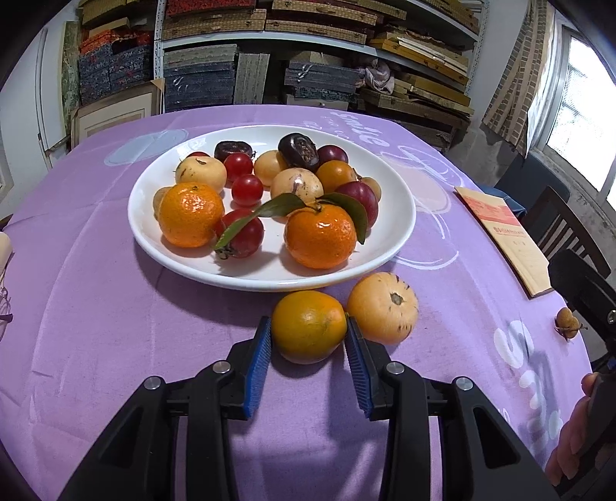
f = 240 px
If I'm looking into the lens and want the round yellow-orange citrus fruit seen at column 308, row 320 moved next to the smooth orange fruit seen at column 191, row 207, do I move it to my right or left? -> right
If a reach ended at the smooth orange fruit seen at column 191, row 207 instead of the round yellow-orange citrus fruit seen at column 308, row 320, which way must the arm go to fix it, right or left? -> right
